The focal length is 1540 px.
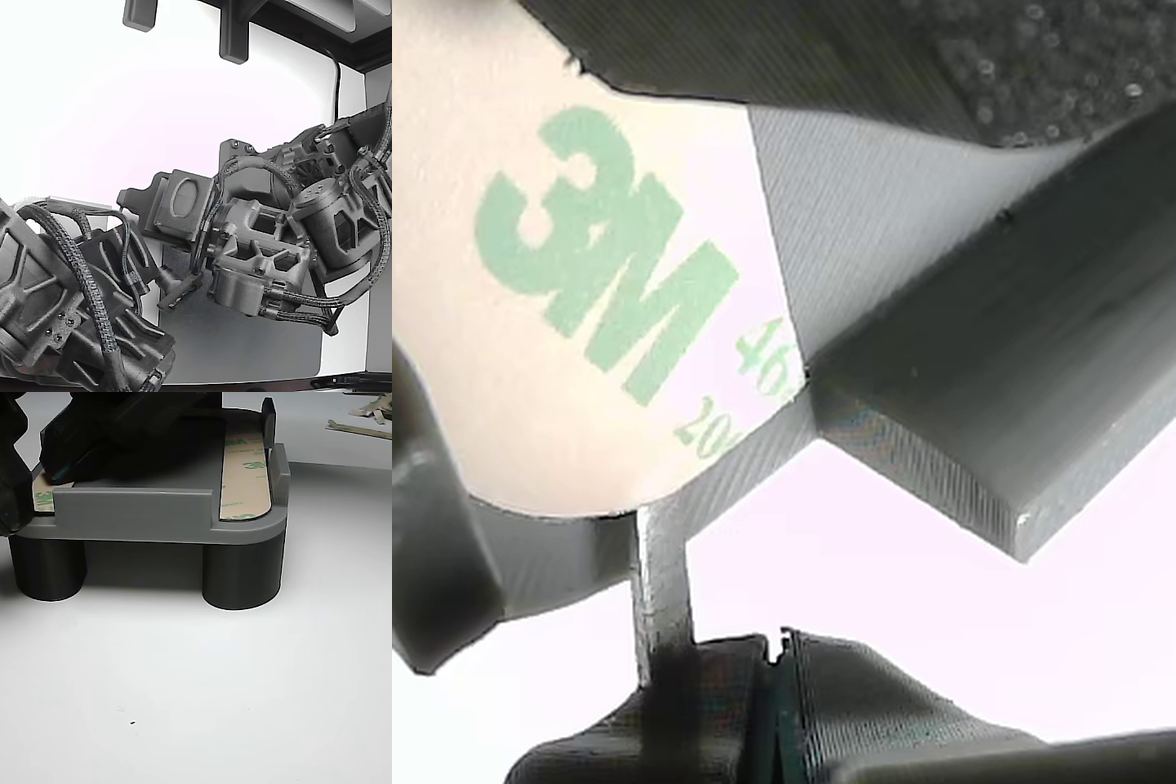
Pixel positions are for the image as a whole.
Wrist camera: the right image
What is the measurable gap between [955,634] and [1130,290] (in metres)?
0.169

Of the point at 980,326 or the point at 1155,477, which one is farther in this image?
the point at 1155,477

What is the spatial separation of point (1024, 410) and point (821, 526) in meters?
0.120

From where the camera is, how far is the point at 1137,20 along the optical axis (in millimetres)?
62

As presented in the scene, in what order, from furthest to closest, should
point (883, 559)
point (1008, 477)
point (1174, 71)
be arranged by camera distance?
point (883, 559), point (1008, 477), point (1174, 71)

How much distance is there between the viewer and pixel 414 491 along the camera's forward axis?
0.067 metres

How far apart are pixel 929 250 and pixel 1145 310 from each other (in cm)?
1.9

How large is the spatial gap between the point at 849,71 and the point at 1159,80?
0.014 metres

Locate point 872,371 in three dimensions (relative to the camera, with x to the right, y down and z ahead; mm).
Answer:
(7, -2, 121)

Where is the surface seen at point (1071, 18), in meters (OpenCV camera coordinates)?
(0.012, -0.015, 0.061)

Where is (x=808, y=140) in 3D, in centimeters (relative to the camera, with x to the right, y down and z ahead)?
(0.2, -1.8, 11.0)

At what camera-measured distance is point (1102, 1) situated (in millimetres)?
60

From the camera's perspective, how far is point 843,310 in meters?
0.122

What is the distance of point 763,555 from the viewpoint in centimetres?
22.7

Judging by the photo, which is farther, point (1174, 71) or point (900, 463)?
point (900, 463)

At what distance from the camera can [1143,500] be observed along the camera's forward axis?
323 mm

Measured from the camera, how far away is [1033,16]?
0.060 metres

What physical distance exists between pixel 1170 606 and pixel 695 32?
325 mm

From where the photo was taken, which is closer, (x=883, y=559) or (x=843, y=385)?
(x=843, y=385)

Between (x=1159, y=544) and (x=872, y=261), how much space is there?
0.237 m

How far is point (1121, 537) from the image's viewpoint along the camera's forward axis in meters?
0.323

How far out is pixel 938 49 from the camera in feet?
0.199

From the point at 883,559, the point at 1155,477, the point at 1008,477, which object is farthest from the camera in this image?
the point at 1155,477
